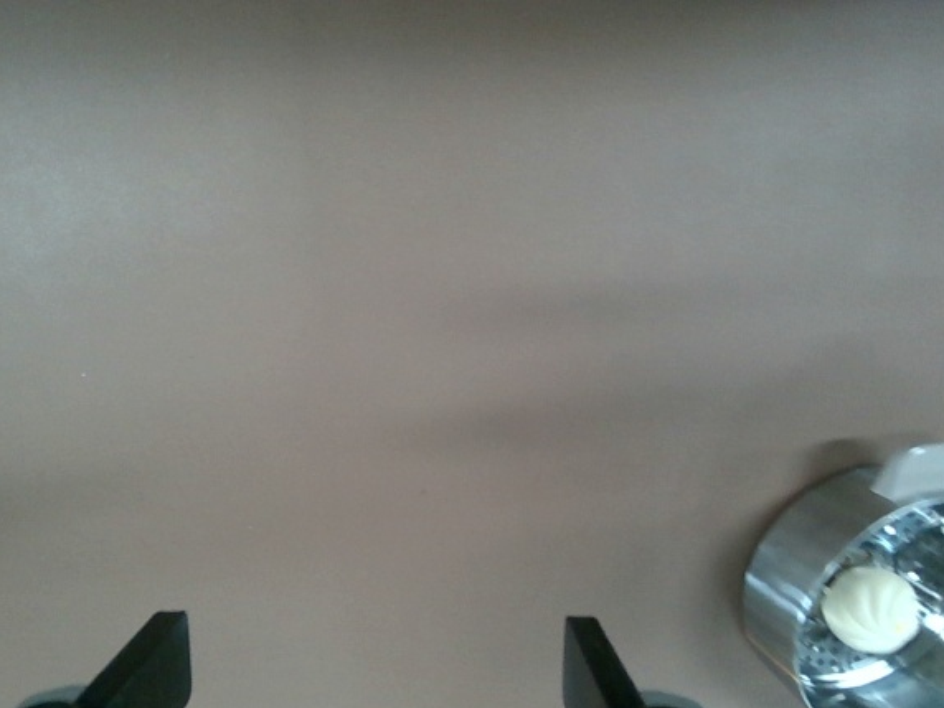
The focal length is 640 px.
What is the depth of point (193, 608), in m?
0.536
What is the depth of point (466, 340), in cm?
50.8
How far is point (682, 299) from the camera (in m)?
0.521
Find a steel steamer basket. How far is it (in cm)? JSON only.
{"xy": [768, 596], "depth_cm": 55.5}
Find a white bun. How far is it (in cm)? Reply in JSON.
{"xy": [867, 606], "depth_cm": 56.6}
